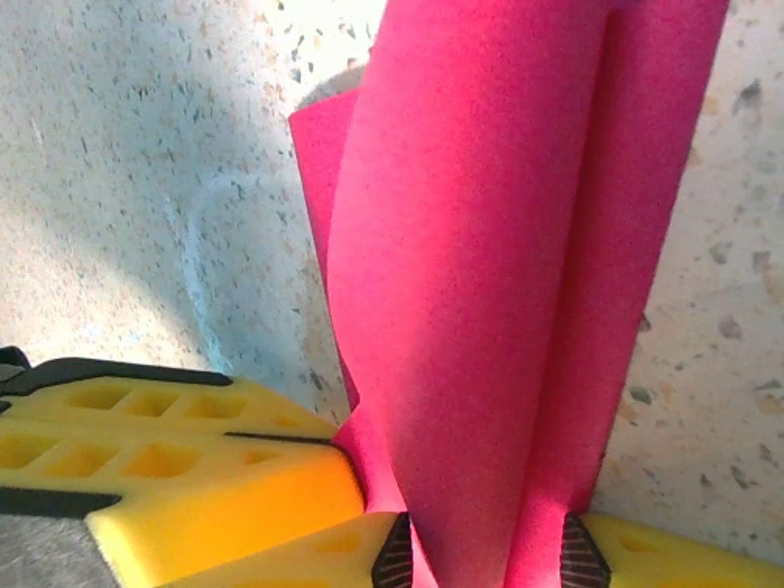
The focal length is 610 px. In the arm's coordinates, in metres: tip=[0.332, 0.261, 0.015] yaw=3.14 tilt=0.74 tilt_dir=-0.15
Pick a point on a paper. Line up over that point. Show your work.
Paper: pixel (494, 247)
Going straight down, the gripper lands at: (490, 541)
Gap right in the image: about 0.003 m
Gap up in the image: about 0.047 m
Image right, in the arm's axes = (cos(yaw), sin(yaw)) = (cos(3.14), sin(3.14)) = (-1.000, 0.002)
Image up, in the arm's axes = (-sin(yaw), cos(yaw)) = (-0.002, -1.000)
Move = gap right * image right + gap up * image up = 0.003 * (-1.000, 0.002) + 0.047 * (-0.002, -1.000) = (-0.003, -0.047) m
Target = tip + move = (0.332, 0.261) + (-0.003, -0.047) = (0.329, 0.214) m
Distance to move = sqrt((-0.003)^2 + (-0.047)^2) = 0.047 m
Lined up already (within 0.02 m)? 0.047 >= 0.02, so no
